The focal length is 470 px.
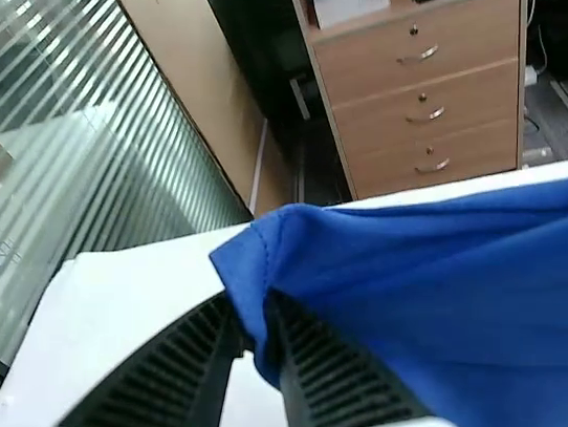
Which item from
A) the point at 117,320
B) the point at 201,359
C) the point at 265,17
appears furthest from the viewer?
the point at 265,17

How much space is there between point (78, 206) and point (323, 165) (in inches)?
47.87

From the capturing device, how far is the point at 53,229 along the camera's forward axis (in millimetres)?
784

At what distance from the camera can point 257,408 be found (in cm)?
44.7

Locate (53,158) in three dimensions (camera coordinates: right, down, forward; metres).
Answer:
(-0.396, -0.094, 0.819)

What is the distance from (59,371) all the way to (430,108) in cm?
117.1

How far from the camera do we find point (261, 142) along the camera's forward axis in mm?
1749

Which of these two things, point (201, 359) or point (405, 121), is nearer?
point (201, 359)

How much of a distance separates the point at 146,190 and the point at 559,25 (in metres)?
1.55

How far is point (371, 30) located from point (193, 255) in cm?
89.1

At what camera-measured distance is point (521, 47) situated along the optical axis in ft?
4.10

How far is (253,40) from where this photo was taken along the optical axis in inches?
73.89

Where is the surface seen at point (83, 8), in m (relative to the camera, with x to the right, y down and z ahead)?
(-0.412, -0.419, 0.981)

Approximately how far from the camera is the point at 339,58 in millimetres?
1292

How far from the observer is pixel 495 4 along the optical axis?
3.890 feet

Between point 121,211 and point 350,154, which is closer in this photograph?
point 121,211

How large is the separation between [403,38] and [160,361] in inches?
51.14

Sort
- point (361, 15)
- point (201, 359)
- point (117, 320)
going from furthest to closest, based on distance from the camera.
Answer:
point (361, 15) > point (117, 320) > point (201, 359)

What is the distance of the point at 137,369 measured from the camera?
93mm

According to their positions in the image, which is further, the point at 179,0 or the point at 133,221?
the point at 179,0

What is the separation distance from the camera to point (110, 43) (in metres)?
1.05

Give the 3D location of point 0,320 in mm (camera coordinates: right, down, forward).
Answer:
(-390, 147, 652)

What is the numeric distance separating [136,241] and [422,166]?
922 millimetres
